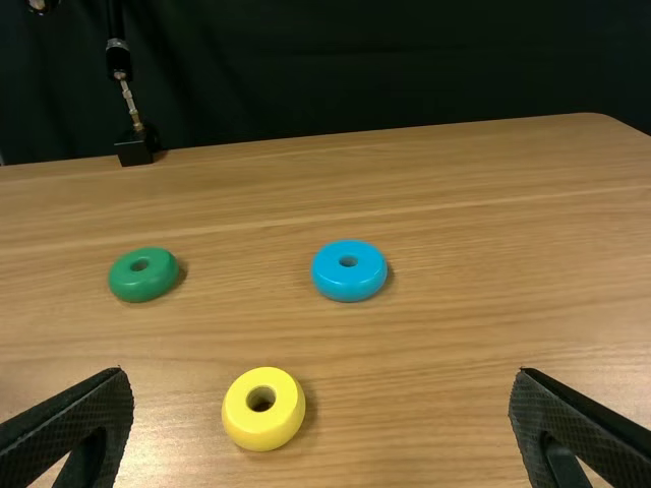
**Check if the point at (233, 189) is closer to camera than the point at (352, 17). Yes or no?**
yes

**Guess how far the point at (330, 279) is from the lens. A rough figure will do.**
12 in

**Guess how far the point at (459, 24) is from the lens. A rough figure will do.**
24 in

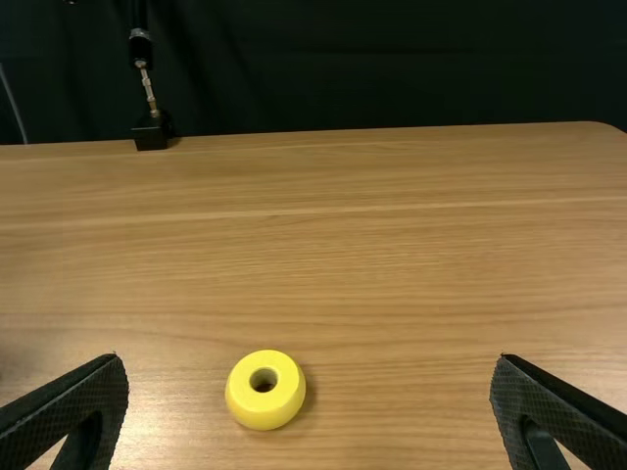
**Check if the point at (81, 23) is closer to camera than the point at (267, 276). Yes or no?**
no

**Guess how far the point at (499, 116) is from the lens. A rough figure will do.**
27 in

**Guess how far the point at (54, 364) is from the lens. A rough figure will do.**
11 in

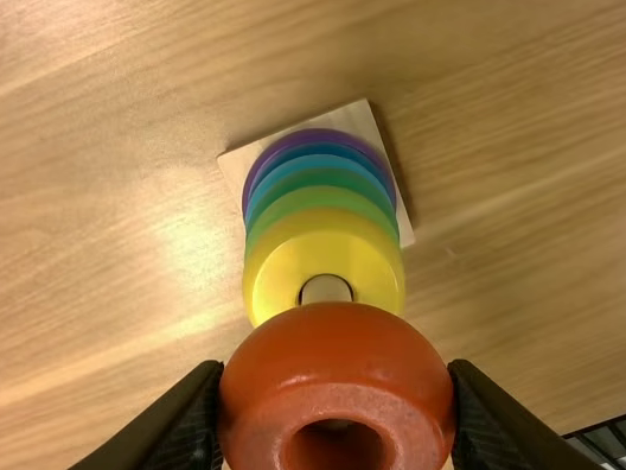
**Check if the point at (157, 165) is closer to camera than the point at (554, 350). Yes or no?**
yes

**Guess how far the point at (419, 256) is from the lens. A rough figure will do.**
11 in

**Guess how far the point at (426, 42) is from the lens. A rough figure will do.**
10 in

